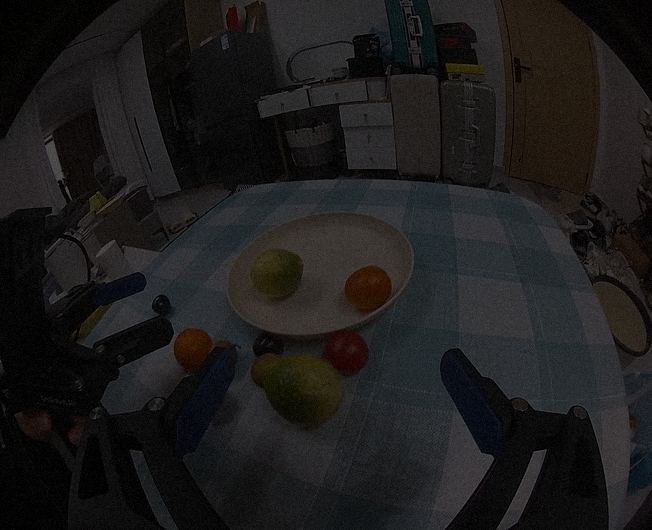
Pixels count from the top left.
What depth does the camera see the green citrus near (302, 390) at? approximately 14.0 centimetres
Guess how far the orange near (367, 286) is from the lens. approximately 22.2 centimetres
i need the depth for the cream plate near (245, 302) approximately 26.0 centimetres
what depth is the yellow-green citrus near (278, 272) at approximately 24.1 centimetres
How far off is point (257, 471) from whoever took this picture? approximately 13.8 centimetres
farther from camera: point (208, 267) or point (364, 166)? point (364, 166)
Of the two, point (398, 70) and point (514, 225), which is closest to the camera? point (514, 225)
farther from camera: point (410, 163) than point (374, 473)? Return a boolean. true
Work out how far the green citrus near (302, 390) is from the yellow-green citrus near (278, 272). approximately 13.1 centimetres
